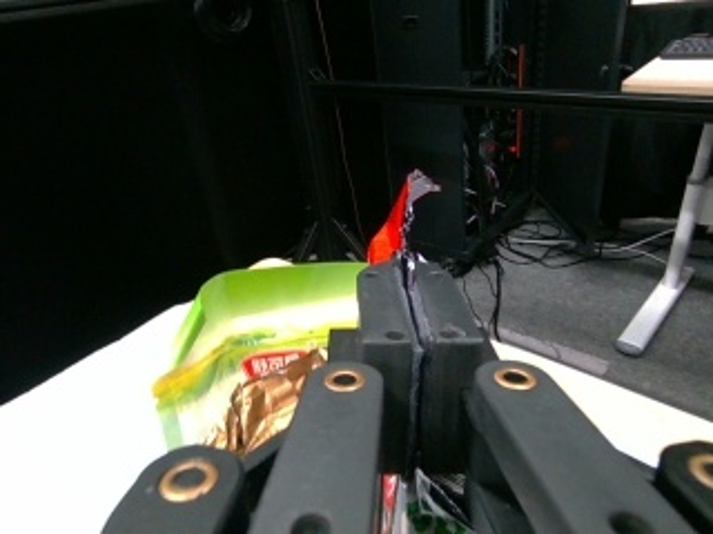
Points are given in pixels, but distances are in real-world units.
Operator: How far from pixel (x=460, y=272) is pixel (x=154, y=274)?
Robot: Close to 1.01 m.
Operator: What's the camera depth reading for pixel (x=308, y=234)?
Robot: That's 1.61 m.
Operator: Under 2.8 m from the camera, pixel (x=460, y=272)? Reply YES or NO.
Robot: YES.
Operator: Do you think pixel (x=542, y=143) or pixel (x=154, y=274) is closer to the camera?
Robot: The closer one is pixel (x=154, y=274).
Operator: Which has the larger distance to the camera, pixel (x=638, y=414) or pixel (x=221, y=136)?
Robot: That would be pixel (x=221, y=136).
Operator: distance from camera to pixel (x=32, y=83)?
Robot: Approximately 1.01 m.
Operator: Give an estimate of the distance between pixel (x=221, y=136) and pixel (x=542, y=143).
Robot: 1.22 m
